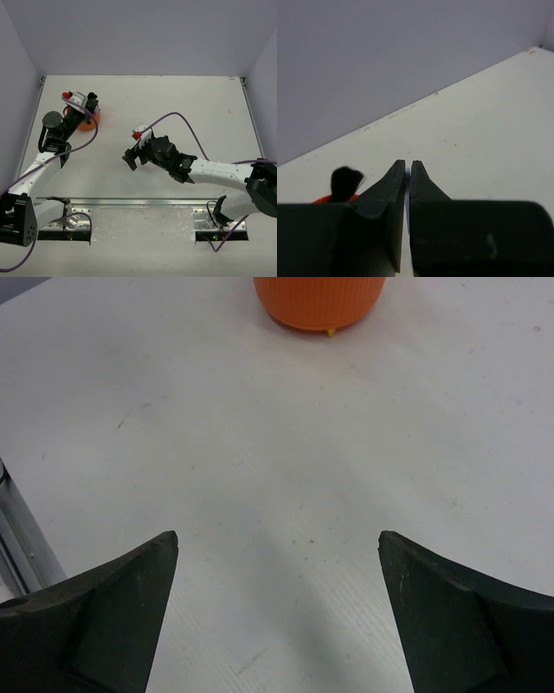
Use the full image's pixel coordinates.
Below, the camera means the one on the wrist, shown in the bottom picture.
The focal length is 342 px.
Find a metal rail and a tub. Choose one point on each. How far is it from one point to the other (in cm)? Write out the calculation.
Metal rail: at (22, 546), depth ≈ 30.5 cm
Tub: at (319, 299), depth ≈ 32.5 cm
Difference across the image ≈ 35.9 cm
Depth difference = 32.5 - 30.5 = 2.0 cm
Total distance = √(difference across the image² + depth difference²) = √(35.9² + 2.0²) = 36.0 cm
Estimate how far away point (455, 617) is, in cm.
8.6
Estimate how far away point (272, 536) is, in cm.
30.1
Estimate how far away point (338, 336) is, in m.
0.382
